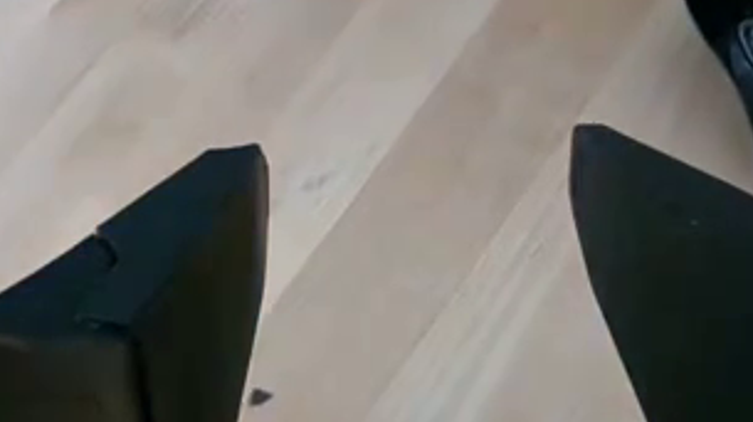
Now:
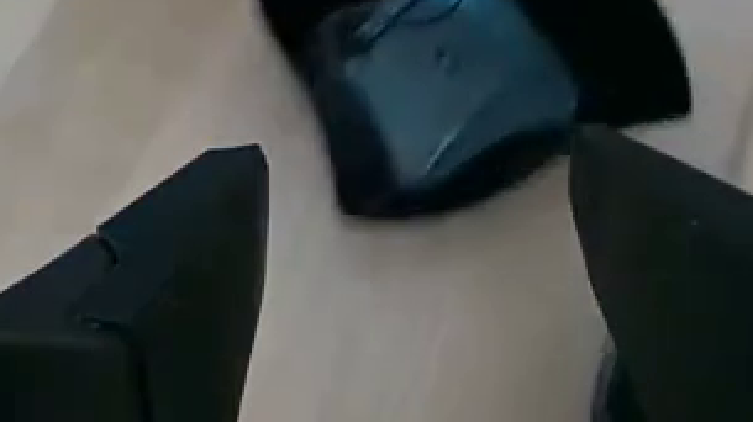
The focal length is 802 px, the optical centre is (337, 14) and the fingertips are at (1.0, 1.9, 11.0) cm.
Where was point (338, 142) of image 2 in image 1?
out of view
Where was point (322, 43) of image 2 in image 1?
[741, 43]
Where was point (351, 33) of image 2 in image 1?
out of view
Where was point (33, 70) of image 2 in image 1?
[482, 50]
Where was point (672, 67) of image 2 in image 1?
out of view
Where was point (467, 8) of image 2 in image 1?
out of view
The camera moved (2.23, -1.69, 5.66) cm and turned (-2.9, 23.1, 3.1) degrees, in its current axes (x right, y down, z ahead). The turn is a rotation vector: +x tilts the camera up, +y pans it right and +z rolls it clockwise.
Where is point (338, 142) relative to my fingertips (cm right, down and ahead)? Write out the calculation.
Same point in image 1: out of view, so can't triangulate
Estimated depth ≈ 21.0 cm
Right of the camera = (x − centre x) × depth / focal length = (338 − 337) × 21.0 / 802 = 0.0 cm
Down from the camera = (y − centre y) × depth / focal length = (142 − 14) × 21.0 / 802 = 3.4 cm
From the fingertips = (right, down, depth) − fingertips = (0.0, 3.4, 21.0) − (1.0, 1.9, 11.0) = (-1.0, 1.5, 10.0) cm
Between the fingers? no
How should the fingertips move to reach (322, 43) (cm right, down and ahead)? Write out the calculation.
Same point in image 1: (741, 43)
Lens distortion: small
Without the rotation = (741, 43) rotated by (2.9, -23.1, -3.1) degrees = (388, -10)
Parallax in x = 388 − 322 = 66 px
Pixels from centre = 388 − 337 = 51 px
Depth = (focal length × move right − pixels from centre × move ahead) / parallax = (802 × 2.23 − 51 × 5.66) / 66 = (1788.46 − 288.66) / 66 = 1499.8 / 66 = 22.7 cm
Right of the camera = (x − centre x) × depth / focal length = (322 − 337) × 22.7 / 802 = -0.4 cm
Down from the camera = (y − centre y) × depth / focal length = (43 − 14) × 22.7 / 802 = 0.8 cm
From the fingertips = (right, down, depth) − fingertips = (-0.4, 0.8, 22.7) − (1.0, 1.9, 11.0) = (-1.4, -1.1, 11.7) cm
Between the fingers? no
